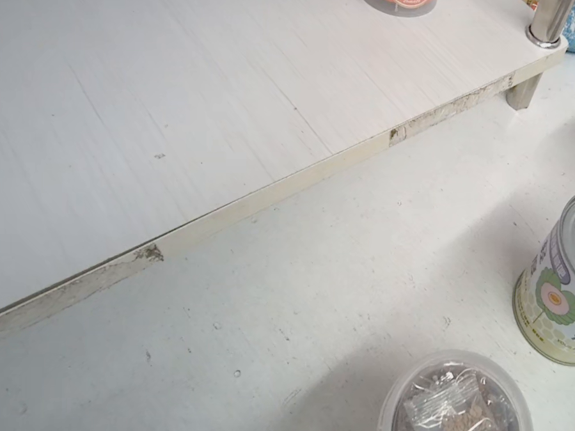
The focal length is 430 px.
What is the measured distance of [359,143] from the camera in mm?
265

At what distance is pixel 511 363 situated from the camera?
0.789 ft

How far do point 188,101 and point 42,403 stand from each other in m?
0.162

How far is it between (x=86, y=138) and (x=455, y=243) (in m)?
0.222

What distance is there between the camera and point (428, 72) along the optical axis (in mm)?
295

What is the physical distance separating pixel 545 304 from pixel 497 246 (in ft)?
0.240

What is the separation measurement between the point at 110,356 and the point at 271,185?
120mm

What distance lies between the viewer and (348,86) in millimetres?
292

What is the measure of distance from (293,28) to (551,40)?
0.203 metres

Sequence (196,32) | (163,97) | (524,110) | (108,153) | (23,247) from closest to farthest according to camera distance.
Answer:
(23,247), (108,153), (163,97), (196,32), (524,110)

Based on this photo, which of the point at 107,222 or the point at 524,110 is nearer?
the point at 107,222

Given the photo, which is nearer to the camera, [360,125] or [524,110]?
[360,125]

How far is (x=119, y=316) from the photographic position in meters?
0.289

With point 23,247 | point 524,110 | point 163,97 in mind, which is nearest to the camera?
point 23,247

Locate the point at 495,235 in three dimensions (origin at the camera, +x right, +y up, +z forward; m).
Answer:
(0.151, -0.014, 0.289)

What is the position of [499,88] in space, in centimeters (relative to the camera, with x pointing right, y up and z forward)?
(15.7, 9.1, 29.5)

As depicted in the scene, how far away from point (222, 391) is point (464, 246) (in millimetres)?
171

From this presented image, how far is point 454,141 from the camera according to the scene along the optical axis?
1.117 ft

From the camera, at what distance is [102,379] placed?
0.272 metres

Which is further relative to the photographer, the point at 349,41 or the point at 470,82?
the point at 349,41

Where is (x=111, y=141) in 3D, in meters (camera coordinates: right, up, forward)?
(-0.085, 0.036, 0.276)

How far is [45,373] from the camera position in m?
0.277

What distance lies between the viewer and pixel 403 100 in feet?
0.923
